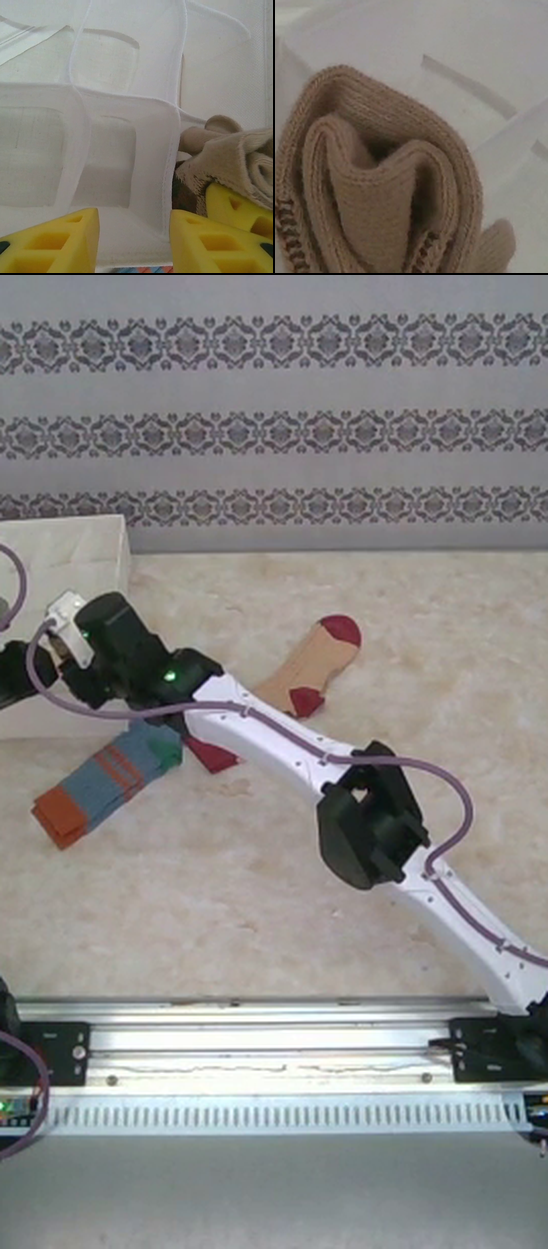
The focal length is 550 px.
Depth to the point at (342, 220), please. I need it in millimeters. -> 73 mm
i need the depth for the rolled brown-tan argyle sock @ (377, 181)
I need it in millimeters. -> 69 mm
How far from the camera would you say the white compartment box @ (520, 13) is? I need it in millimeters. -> 195 mm
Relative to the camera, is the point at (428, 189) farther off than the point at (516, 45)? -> No
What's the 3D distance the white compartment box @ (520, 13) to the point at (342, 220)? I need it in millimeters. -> 142 mm
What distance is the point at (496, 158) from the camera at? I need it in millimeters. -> 240 mm
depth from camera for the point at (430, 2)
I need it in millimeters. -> 208 mm
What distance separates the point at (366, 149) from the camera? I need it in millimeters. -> 79 mm
